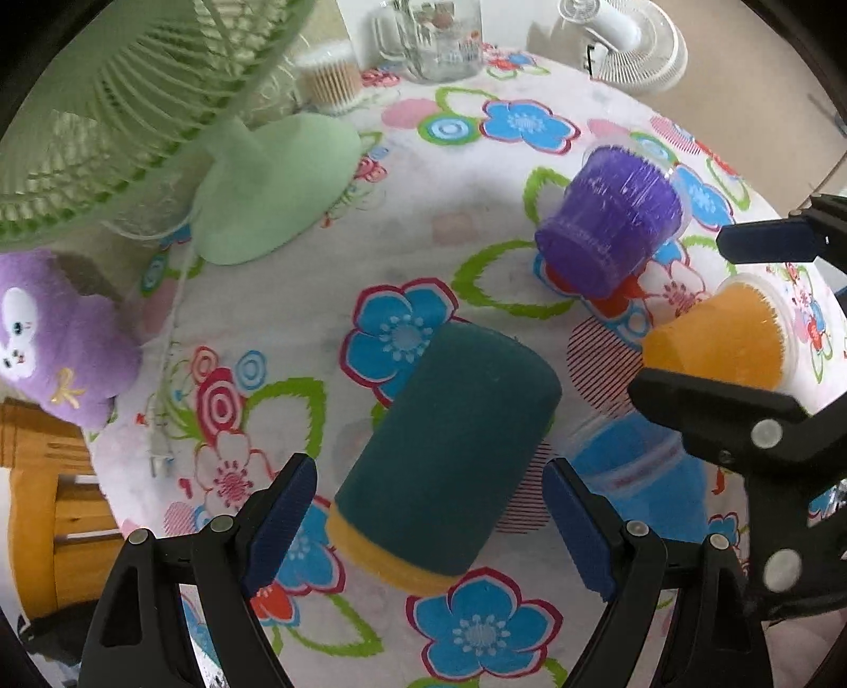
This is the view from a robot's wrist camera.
Guess how far the dark teal cup seen at <449, 450> is from the lens. A rough figure will do. Don't use digits. Twelve centimetres.
Quick check: width of the dark teal cup seen at <449, 450>? A rough figure will do. Don't use digits. Six centimetres.
Does the flowered tablecloth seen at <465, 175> or the blue cup seen at <640, 477> sit farther from the camera? The flowered tablecloth.
If I drew a straight line from the flowered tablecloth to the blue cup seen at <640, 477>, how long would it be? A rough figure will do. Don't use digits. Twenty-three centimetres.
